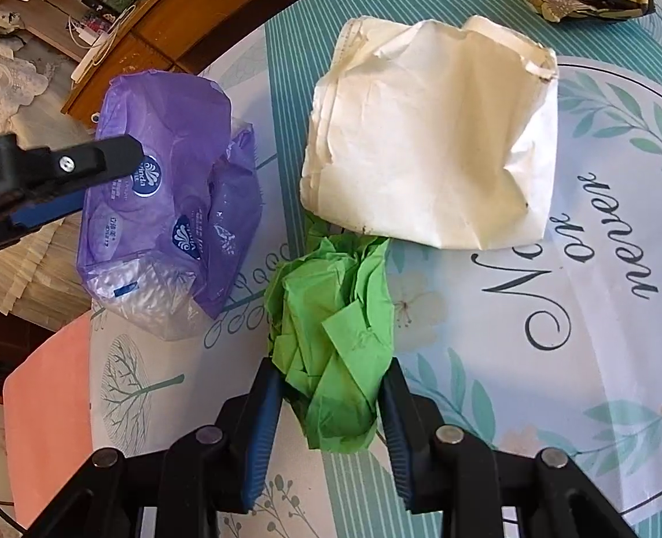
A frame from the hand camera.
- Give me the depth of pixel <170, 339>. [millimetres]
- 191mm
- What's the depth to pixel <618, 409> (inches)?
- 3.1in
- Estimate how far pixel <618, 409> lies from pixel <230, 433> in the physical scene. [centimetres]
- 11.7cm
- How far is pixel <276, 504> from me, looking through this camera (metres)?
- 0.131m
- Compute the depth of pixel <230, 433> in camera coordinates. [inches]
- 3.1in
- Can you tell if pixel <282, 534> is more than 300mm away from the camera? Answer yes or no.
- No
